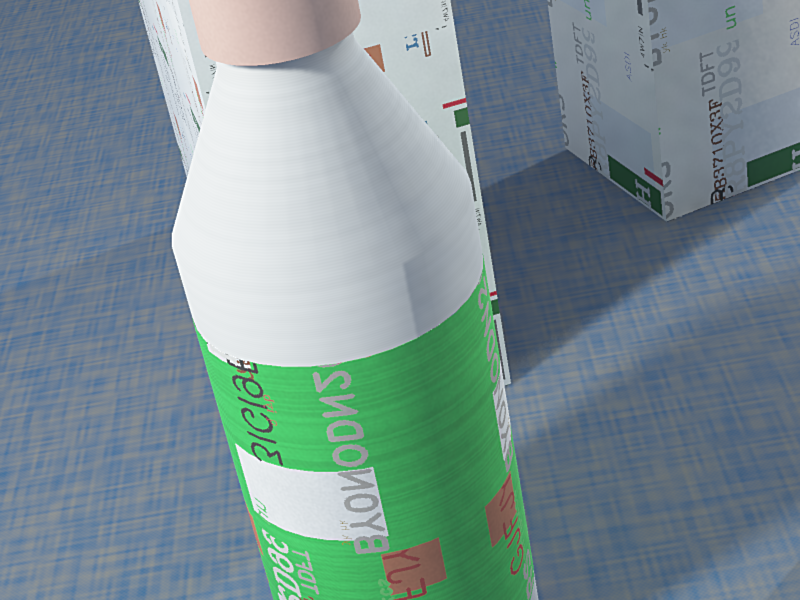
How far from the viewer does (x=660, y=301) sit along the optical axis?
46.2cm

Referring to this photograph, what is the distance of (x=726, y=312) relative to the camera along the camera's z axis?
0.451m

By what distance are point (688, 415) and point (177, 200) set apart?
23.7cm

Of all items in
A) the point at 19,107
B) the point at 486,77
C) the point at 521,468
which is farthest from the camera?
the point at 19,107

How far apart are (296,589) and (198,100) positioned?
0.428 ft

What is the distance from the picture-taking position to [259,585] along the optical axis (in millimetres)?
385

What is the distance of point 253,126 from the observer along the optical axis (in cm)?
27.4

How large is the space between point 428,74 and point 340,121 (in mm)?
114

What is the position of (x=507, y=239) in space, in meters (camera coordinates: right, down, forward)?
(0.036, -0.020, 0.508)

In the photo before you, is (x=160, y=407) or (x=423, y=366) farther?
(x=160, y=407)

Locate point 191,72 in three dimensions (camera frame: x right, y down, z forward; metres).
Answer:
(-0.052, -0.057, 0.380)

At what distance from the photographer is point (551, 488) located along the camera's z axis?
39.8 centimetres

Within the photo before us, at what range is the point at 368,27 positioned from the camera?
1.224ft

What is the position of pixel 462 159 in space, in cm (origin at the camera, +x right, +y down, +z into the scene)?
(1.6, -3.7, 39.8)

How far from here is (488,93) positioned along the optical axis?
60.5 cm

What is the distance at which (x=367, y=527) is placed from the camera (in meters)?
0.305

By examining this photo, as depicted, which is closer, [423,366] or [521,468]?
[423,366]

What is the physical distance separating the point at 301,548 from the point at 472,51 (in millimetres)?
367

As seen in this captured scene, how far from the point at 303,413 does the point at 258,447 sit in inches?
0.68

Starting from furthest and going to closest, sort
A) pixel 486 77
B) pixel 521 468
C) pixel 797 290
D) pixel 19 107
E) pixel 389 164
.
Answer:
pixel 19 107, pixel 486 77, pixel 797 290, pixel 521 468, pixel 389 164

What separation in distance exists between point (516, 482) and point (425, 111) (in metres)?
0.107

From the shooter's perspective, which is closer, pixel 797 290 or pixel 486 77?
pixel 797 290

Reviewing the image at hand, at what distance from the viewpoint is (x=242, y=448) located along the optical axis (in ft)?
1.015
